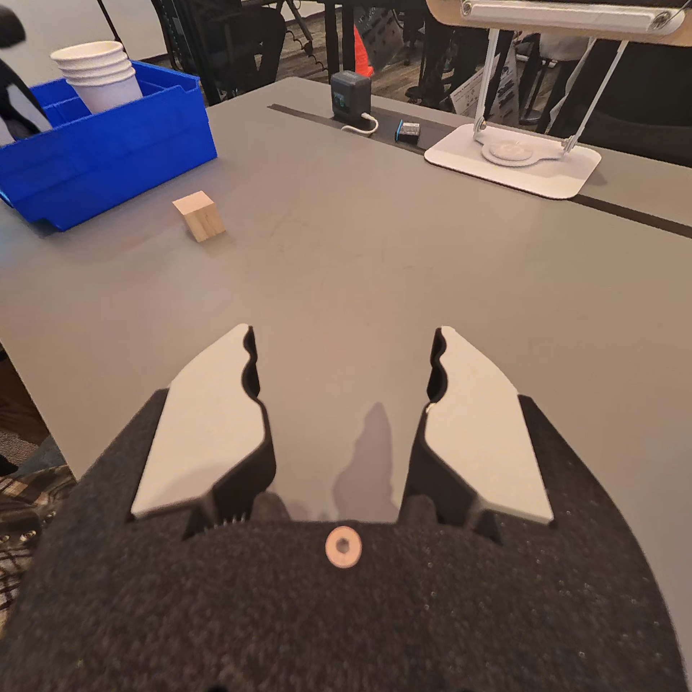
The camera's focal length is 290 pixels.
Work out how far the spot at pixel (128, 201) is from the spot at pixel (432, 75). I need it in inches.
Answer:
105.1 inches
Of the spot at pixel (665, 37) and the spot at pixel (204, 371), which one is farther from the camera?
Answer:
the spot at pixel (665, 37)
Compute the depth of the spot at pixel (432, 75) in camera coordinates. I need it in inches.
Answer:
85.0 inches
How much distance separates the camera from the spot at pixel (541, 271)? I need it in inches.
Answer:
12.3 inches
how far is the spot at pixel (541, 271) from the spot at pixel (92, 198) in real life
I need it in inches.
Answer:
22.8 inches
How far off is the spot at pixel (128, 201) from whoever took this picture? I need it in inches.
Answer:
17.1 inches
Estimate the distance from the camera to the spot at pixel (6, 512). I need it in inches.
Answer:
10.6 inches
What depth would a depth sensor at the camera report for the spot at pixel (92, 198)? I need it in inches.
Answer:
15.7 inches
